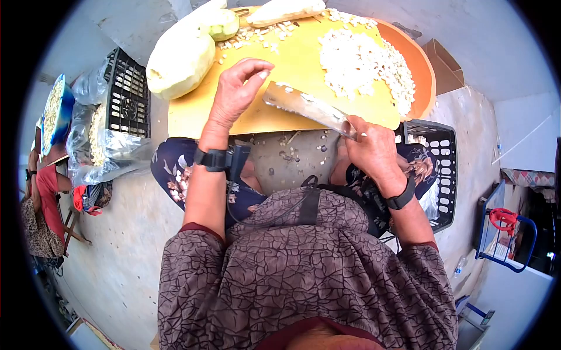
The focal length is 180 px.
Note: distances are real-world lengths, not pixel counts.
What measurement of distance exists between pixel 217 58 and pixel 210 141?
0.26m

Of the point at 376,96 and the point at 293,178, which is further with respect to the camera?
the point at 293,178

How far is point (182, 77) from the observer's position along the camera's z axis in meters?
0.24

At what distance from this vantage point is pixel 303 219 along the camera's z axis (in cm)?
31.6

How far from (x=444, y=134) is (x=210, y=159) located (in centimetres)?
94.0

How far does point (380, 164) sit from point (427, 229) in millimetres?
164

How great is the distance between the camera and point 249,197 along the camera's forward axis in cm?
38.4

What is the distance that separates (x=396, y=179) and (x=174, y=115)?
47.7 centimetres

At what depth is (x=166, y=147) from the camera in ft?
0.87

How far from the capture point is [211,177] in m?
0.26

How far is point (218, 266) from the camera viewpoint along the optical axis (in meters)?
0.21

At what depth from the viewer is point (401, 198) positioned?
25.2cm

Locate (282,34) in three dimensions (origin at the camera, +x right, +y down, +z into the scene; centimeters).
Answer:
(-3.3, -36.7, 34.7)

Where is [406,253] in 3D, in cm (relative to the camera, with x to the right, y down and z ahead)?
(19.4, 13.1, 25.1)

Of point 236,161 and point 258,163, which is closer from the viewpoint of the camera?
point 236,161

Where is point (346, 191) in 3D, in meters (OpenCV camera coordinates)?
(0.125, 0.032, 0.432)

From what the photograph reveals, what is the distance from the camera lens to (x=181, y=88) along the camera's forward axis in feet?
0.86

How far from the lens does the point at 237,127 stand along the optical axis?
361mm

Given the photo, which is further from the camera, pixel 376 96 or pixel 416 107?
pixel 416 107

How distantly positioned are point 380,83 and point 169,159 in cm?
53.1

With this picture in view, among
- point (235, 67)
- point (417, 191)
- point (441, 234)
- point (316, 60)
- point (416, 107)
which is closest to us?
point (235, 67)

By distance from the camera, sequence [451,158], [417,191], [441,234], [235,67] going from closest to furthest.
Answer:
[235,67] → [417,191] → [451,158] → [441,234]

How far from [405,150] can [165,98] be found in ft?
1.75
